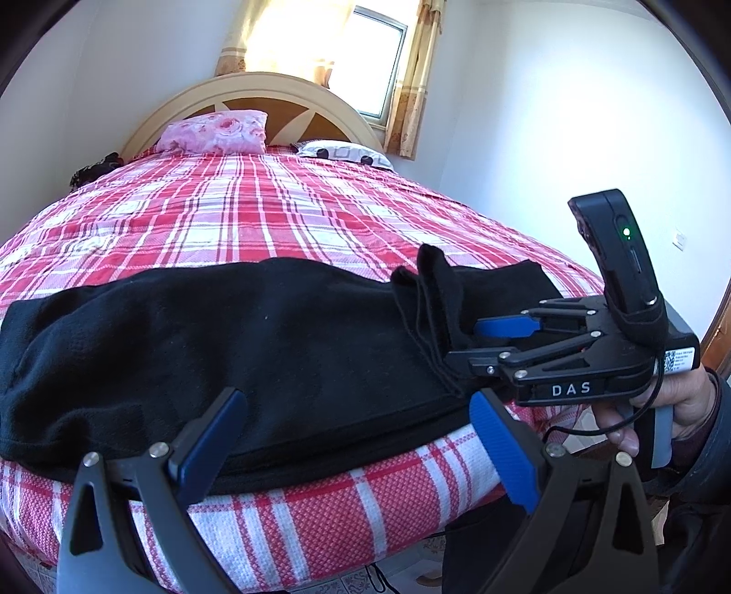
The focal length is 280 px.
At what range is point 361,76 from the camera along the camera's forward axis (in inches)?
58.43

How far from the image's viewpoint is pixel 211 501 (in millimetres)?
89

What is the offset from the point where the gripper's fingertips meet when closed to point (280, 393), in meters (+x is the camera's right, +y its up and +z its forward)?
(-0.040, -0.007, 0.007)

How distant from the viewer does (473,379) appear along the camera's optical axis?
176 mm

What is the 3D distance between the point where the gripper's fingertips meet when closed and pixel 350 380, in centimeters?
2.6

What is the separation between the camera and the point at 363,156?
143.5 centimetres

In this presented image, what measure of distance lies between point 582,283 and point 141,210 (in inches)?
31.86

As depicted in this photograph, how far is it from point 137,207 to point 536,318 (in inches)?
21.57

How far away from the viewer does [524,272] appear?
29.6 cm

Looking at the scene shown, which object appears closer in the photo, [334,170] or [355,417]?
[355,417]

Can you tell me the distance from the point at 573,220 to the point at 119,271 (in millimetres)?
2020

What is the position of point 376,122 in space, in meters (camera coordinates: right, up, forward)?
(0.148, 1.444, 1.753)

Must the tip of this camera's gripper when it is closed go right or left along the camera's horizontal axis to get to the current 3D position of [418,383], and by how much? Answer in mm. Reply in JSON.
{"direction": "right", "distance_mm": 38}

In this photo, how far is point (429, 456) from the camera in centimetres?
13.5

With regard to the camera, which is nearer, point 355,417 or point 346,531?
point 346,531

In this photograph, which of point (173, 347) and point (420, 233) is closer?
point (173, 347)

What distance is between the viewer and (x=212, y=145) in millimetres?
950

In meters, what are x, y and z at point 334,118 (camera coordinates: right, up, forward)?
(-0.153, 1.302, 1.537)

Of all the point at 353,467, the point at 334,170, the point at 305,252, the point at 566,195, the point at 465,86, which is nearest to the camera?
the point at 353,467

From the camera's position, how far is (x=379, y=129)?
1.750 metres

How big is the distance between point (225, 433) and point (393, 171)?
1702 millimetres

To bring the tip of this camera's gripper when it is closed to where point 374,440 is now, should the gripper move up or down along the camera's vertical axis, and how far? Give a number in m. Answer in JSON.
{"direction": "down", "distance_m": 0.031}

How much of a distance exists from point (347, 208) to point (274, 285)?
14.36 inches

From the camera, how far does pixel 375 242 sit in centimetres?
37.9

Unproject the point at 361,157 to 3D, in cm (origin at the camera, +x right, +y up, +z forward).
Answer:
(2.3, 89.2, 143.1)

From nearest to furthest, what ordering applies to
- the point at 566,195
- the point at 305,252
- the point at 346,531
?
1. the point at 346,531
2. the point at 305,252
3. the point at 566,195
